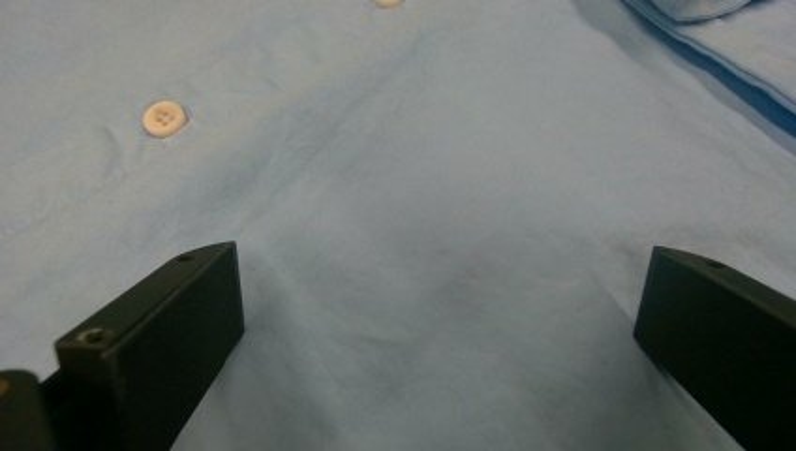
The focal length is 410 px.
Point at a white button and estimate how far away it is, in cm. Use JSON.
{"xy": [164, 119], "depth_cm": 12.0}
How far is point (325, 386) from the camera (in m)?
0.087
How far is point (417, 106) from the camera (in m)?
0.123
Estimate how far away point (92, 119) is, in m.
0.120
